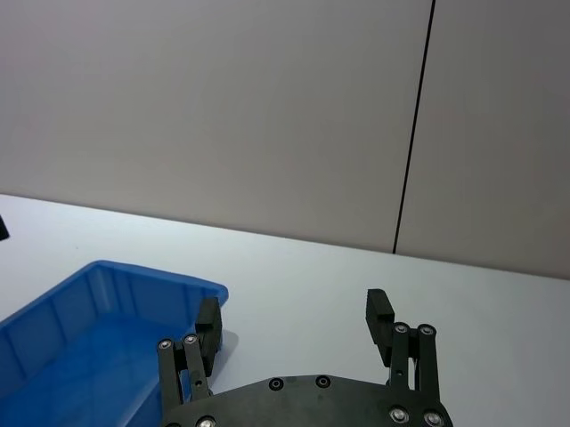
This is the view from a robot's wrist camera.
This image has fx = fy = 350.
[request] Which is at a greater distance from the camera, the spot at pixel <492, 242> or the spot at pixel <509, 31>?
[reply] The spot at pixel <492, 242> is the more distant one.
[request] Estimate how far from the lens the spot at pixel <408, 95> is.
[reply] Depth: 473 mm.
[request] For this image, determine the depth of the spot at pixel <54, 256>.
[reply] Looks like 546 mm.
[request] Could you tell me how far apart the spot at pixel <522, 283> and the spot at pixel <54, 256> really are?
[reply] That's roughly 704 mm.
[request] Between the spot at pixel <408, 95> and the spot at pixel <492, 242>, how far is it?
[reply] They're about 250 mm apart.
